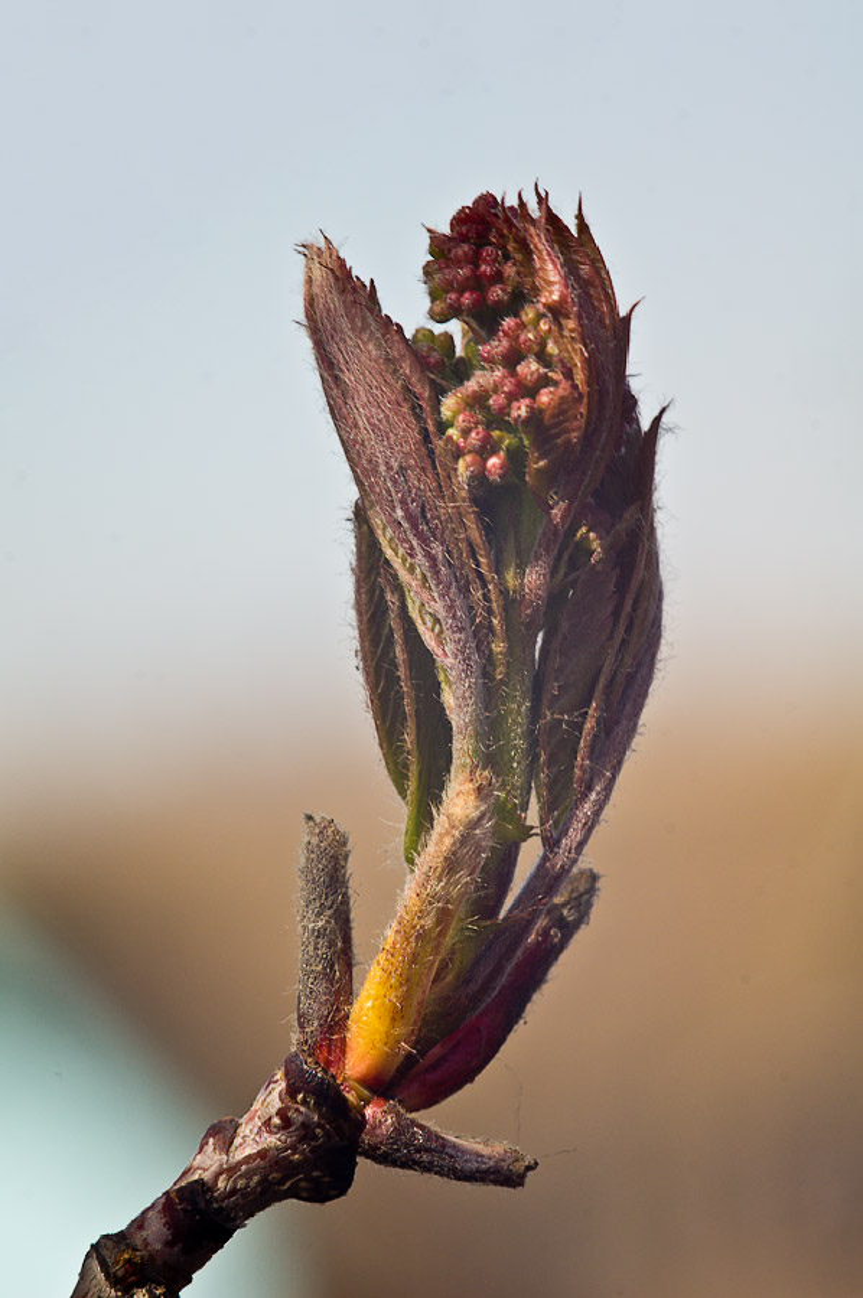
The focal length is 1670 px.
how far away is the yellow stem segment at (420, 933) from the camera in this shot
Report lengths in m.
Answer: 0.070 m
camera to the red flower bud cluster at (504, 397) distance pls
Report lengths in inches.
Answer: 2.8 in
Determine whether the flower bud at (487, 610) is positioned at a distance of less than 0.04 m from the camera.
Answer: No
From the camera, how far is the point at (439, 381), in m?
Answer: 0.075 m
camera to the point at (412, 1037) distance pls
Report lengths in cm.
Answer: 7.0 cm
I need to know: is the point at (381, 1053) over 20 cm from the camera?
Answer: No
